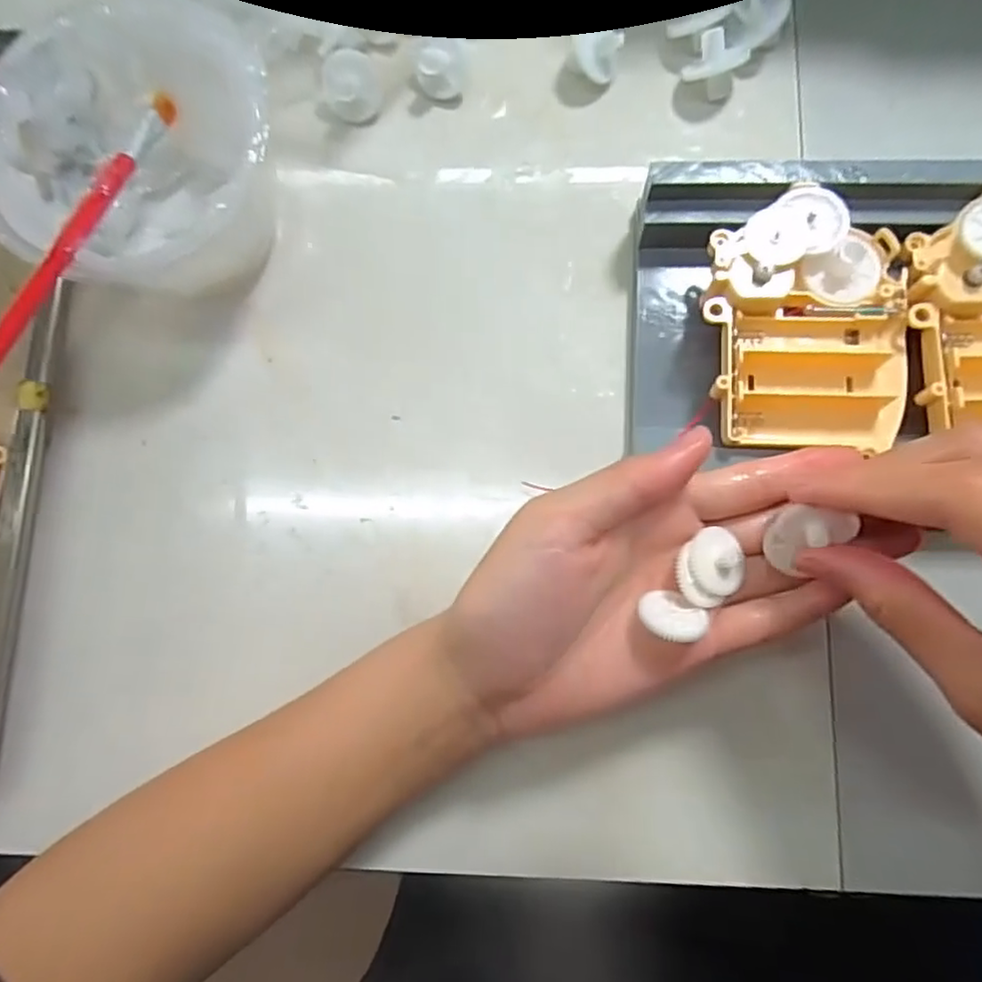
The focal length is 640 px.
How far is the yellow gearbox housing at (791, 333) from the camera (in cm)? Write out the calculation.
Edges: (804, 181), (804, 447)
Real span ≈ 9.9 cm
Span in the image = 447 − 181 = 266 px
Depth = focal length × real span / span in the image = 640 × 9.9 / 266 = 23.8 cm
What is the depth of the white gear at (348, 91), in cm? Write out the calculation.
Edges: (351, 48), (351, 124)
Real span ≈ 3.5 cm
Span in the image = 124 − 48 = 76 px
Depth = focal length × real span / span in the image = 640 × 3.5 / 76 = 29.5 cm
